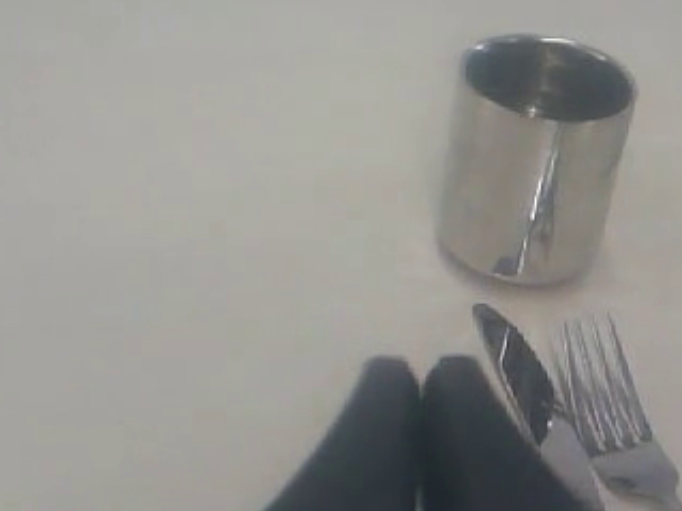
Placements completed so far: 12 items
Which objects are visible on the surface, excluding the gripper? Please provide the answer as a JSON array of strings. ["metal cup", "knife", "fork"]
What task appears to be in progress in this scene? Possibly handling or arranging tableware
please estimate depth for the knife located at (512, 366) 0.376 meters
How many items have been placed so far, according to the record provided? According to the record, 12 items have been placed so far.
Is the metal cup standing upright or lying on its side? Standing upright
